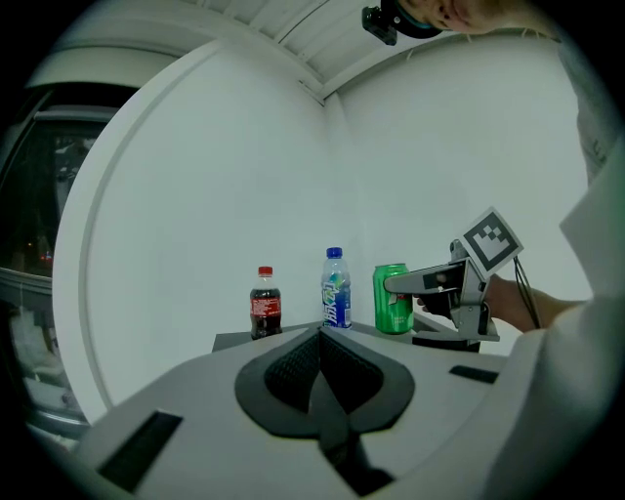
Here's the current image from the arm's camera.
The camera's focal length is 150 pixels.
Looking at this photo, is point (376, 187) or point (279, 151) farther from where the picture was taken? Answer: point (376, 187)
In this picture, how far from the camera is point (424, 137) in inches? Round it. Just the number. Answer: 21
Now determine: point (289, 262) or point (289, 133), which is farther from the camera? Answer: point (289, 133)
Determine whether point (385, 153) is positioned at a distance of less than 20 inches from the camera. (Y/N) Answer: N
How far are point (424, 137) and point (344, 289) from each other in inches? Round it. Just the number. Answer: 33
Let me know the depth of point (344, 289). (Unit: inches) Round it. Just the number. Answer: 13
